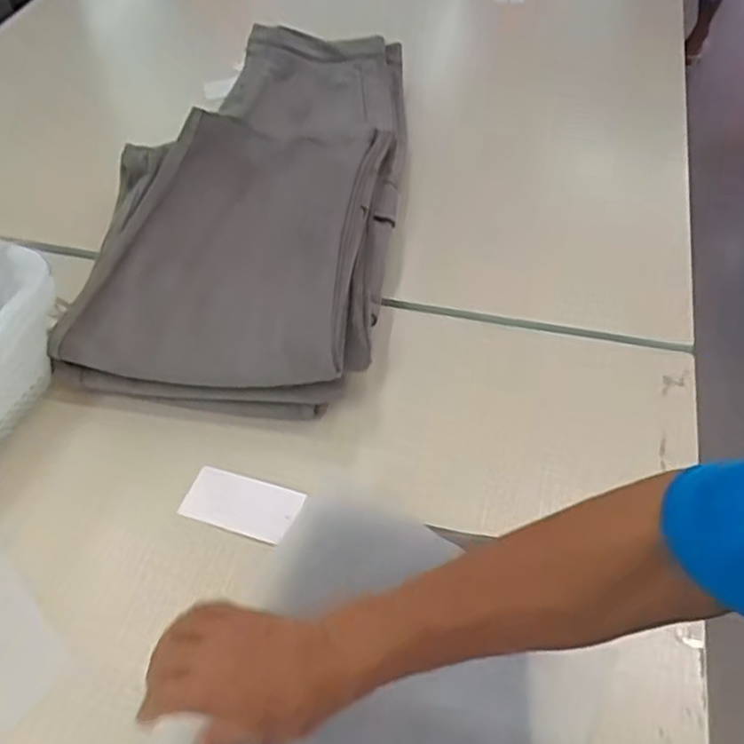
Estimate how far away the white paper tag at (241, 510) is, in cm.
66.2
